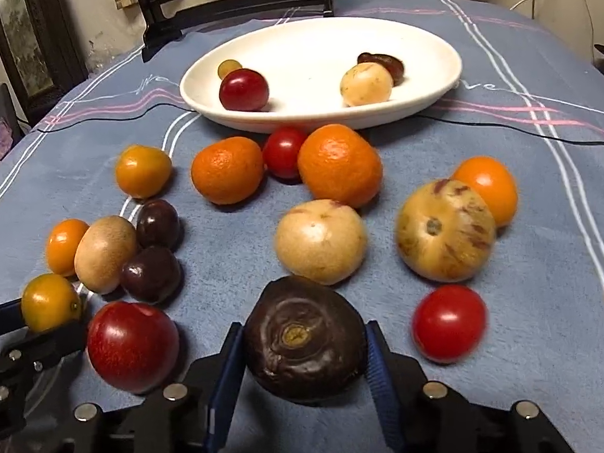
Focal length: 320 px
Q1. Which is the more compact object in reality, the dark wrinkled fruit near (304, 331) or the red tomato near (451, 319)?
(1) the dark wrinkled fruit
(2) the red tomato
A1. 2

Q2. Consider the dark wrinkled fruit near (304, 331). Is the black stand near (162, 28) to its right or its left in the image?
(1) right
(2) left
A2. 2

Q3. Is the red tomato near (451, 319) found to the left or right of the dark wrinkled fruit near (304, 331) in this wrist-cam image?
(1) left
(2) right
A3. 2

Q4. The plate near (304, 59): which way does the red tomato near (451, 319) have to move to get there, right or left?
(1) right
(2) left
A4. 2

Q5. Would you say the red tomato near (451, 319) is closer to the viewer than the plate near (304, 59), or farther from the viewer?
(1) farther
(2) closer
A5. 2

